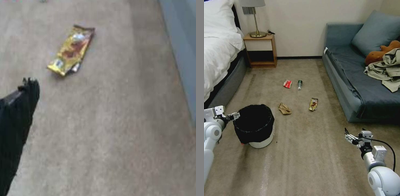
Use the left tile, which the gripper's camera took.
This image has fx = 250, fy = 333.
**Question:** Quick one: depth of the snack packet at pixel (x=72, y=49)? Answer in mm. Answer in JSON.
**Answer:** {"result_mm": 777}

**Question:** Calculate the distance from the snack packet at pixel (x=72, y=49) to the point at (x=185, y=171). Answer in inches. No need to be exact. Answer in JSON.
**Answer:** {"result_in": 17}

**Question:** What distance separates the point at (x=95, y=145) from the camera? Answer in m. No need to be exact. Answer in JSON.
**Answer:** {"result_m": 0.57}

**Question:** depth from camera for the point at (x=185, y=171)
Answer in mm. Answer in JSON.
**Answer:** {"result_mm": 508}

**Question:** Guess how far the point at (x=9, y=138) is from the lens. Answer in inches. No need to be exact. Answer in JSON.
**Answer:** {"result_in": 4}

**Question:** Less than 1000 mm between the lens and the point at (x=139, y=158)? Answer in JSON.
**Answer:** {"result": true}

